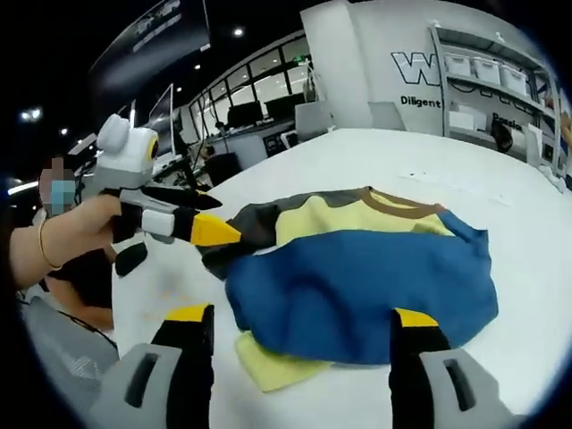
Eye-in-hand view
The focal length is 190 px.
Measure the point at (146, 165) to the point at (389, 265), straight line. Report lengths in cm. A rough figure will do.

approximately 25 cm

Find the distance between the point at (262, 281) and the camera. Report lengths in cm. A rough figure will do.

approximately 16 cm

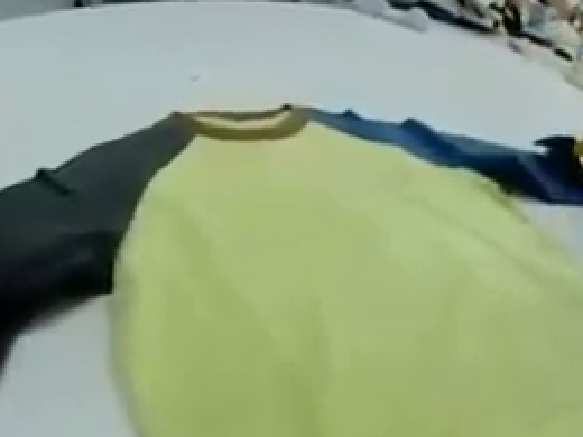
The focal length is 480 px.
Measure the point at (539, 155) to the point at (371, 10), straight line. Report lengths in cm. A rough figure will do.

approximately 90 cm

Find the distance between the point at (308, 77) and the camera. Report lengths in cm. A rough figure will do.

approximately 60 cm

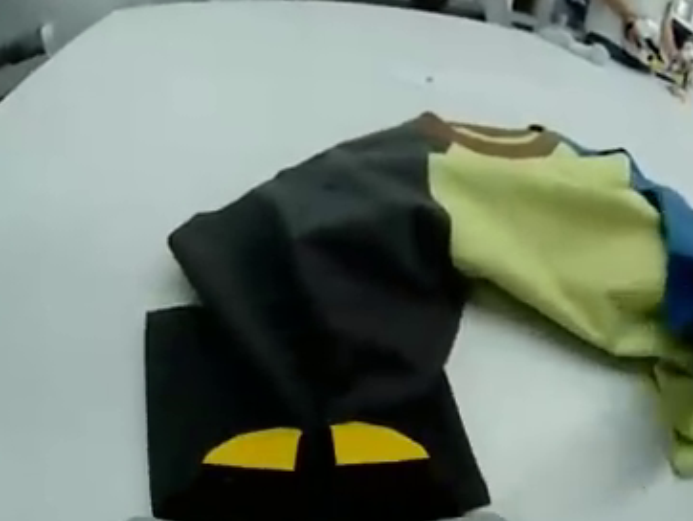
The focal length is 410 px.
Measure the point at (649, 307) to the point at (607, 405), straight line. Report lengths in cm. A rough figure will do.

approximately 5 cm

Find the distance between the point at (571, 58) and the camera. Report lengths in cm. A rough figure will do.

approximately 82 cm

